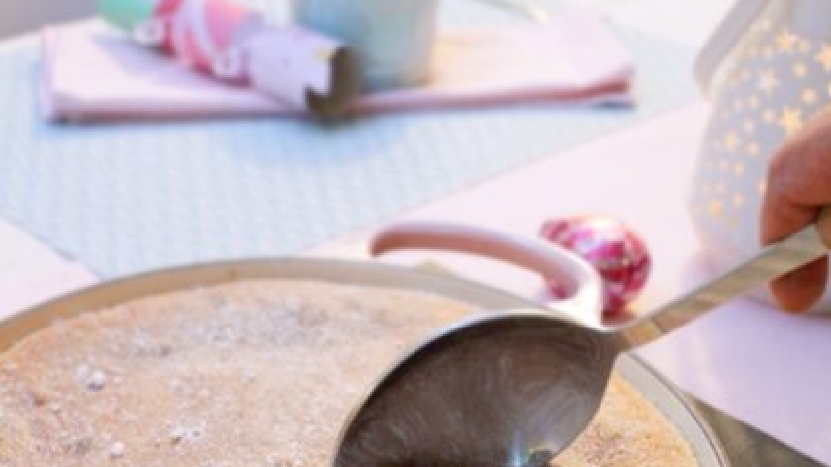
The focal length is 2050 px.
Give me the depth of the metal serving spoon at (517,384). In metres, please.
0.621
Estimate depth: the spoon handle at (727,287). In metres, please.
0.629
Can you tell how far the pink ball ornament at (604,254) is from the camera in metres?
0.742
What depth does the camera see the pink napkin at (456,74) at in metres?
0.939
